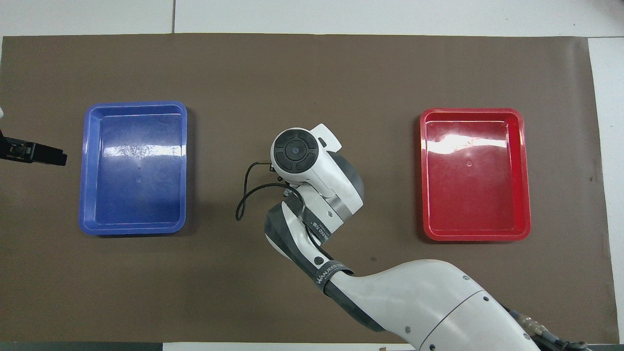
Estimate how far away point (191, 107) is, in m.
0.879
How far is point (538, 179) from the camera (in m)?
0.850
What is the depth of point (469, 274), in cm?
83.2
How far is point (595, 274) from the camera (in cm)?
82.8
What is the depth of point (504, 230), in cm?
83.7
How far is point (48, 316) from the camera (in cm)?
81.6
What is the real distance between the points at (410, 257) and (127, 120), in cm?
81.1
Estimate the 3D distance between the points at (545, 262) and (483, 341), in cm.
64.4
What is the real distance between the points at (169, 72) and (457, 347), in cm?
88.3
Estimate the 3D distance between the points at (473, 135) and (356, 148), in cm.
30.7
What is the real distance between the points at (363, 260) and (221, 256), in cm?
35.6
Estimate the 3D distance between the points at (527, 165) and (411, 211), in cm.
31.1
